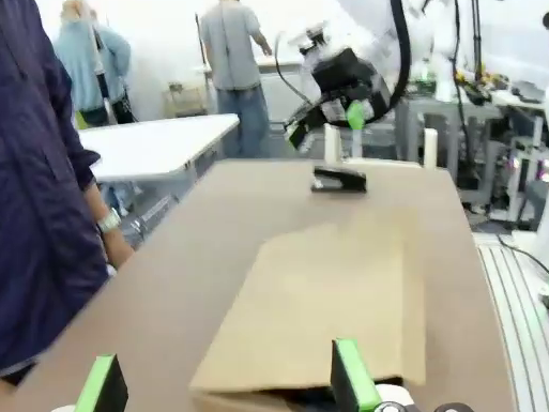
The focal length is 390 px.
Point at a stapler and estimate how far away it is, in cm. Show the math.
Location: (331, 179)
Endpoints: (339, 165), (339, 191)
Size in the image = 191 - 165 = 26 px
Actual size ≈ 5.5 cm
Distance from the camera = focal length * actual size / size in the image = 390 * 5.5 / 26 = 82.5 cm
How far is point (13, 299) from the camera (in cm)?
49.5
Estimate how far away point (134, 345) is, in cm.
49.5
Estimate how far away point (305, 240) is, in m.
0.480
